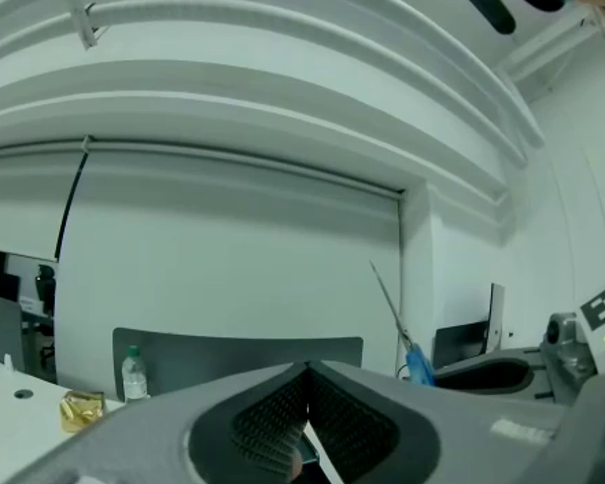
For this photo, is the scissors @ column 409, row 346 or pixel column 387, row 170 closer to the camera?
the scissors @ column 409, row 346
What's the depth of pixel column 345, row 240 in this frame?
106.9 cm
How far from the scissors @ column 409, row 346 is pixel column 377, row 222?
109.9 cm
